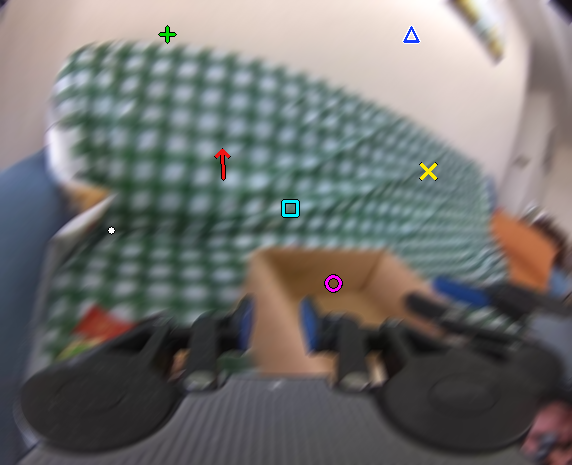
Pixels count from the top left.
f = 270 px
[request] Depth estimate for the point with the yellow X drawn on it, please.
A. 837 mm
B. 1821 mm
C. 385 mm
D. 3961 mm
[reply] A.
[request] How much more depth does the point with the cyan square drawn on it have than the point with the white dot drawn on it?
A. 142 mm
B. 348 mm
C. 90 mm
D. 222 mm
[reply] A.
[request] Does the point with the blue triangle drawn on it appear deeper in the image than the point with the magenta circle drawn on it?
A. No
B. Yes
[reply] B.
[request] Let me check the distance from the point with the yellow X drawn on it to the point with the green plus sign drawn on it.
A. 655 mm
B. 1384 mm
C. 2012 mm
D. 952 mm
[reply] D.
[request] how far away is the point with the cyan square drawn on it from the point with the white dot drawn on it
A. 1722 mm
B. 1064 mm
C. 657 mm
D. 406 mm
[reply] D.
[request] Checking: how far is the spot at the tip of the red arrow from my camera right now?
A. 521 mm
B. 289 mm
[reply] A.
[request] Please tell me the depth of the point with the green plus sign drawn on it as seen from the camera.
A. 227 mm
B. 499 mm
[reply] B.
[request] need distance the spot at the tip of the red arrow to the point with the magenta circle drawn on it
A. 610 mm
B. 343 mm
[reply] B.
